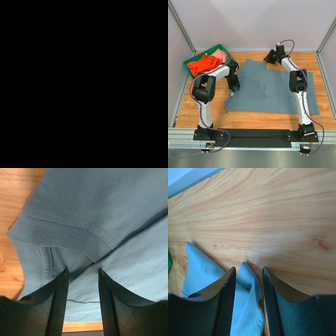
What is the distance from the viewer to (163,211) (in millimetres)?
102

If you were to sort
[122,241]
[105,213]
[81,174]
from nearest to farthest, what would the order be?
[81,174] → [105,213] → [122,241]

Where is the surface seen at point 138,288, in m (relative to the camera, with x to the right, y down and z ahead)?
(0.075, 0.050, 0.187)

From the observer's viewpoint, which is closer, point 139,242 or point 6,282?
point 139,242

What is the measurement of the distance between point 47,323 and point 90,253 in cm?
7.5

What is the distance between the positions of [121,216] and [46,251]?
70 millimetres

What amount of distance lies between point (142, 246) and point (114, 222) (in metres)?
0.043

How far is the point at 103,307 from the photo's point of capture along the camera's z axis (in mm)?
104

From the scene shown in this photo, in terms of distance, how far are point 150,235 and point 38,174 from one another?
9.7cm

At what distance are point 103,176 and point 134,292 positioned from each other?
0.169 metres

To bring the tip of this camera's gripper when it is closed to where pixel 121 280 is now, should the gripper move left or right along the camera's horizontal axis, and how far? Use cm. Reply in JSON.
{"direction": "right", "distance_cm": 4.8}

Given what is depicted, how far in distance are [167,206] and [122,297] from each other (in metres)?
0.075

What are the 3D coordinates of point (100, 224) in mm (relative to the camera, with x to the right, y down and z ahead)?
(13, -21, 105)

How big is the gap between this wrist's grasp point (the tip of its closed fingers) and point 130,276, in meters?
0.057

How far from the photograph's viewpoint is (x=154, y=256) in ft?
0.454

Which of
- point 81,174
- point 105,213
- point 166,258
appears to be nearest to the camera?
point 81,174

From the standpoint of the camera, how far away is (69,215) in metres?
0.097

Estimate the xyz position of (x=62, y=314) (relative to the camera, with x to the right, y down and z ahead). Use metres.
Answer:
(-0.016, 0.047, 0.102)

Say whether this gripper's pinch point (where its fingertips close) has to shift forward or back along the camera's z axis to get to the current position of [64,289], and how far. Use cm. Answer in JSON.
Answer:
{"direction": "back", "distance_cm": 3.4}

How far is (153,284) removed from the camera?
18.4 cm

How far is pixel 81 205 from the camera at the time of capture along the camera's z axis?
0.303 ft

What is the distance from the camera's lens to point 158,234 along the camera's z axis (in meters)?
0.116

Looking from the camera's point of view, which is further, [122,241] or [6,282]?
[6,282]

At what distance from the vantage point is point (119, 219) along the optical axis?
103 millimetres

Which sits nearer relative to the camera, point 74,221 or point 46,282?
point 74,221

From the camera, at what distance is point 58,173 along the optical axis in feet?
0.247

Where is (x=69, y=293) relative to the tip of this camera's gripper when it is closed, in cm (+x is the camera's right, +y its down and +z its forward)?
(-1.9, 3.3, 2.9)
